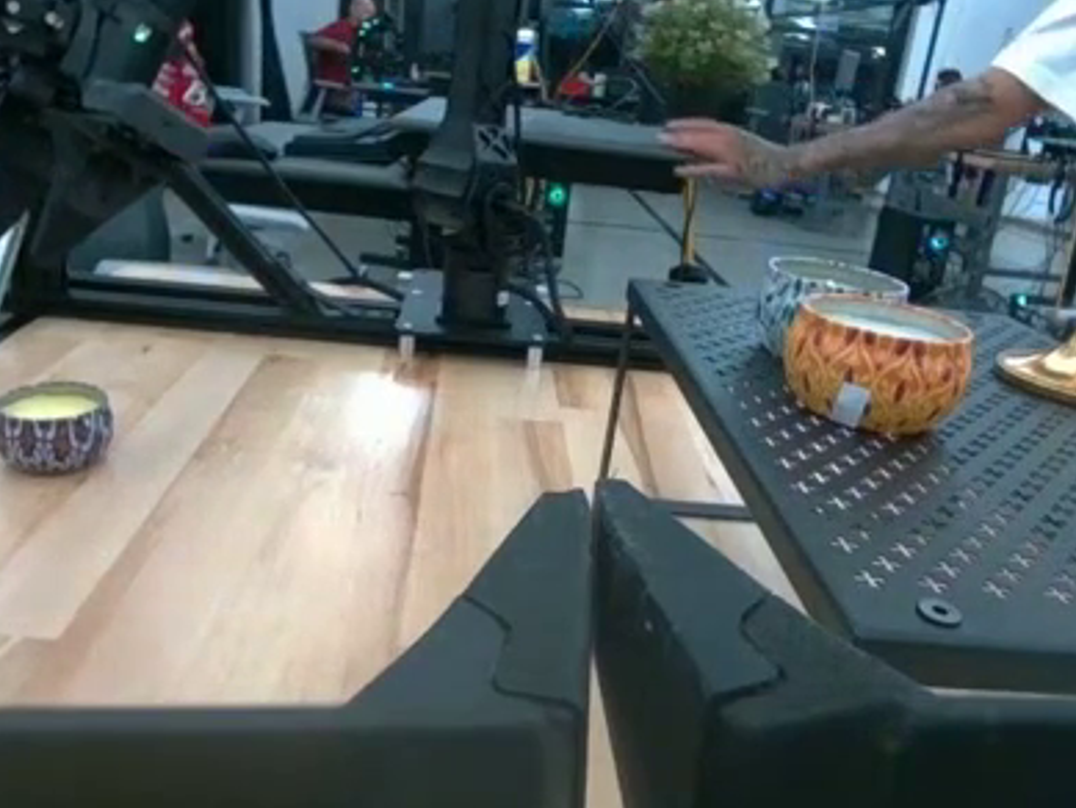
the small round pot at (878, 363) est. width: 59mm
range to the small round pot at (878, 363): 292mm
